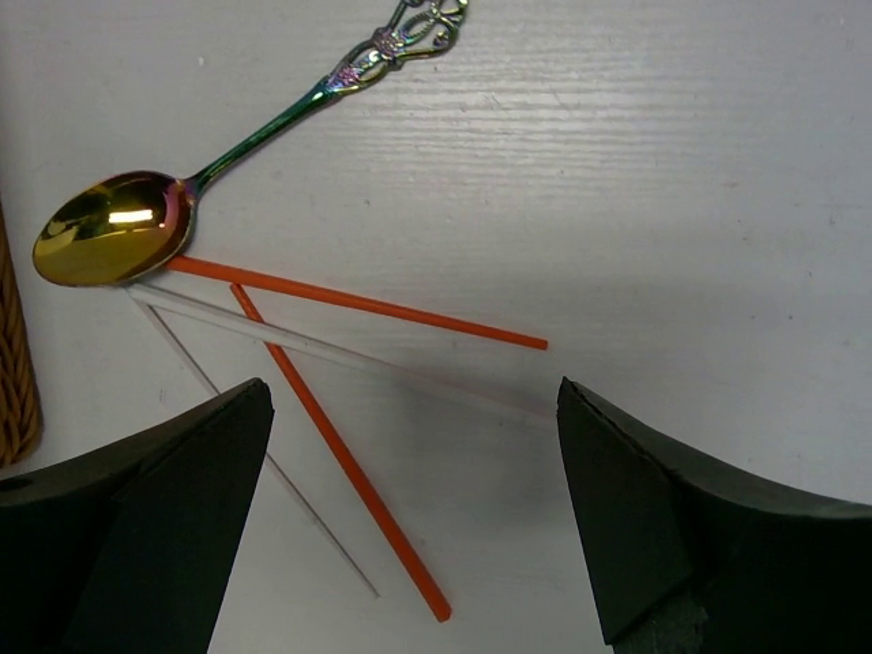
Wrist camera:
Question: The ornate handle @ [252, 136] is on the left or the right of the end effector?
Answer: Left.

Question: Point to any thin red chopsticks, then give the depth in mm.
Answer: [361, 304], 232 mm

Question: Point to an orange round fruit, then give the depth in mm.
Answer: Can't see any orange round fruit.

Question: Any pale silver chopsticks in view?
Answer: Yes.

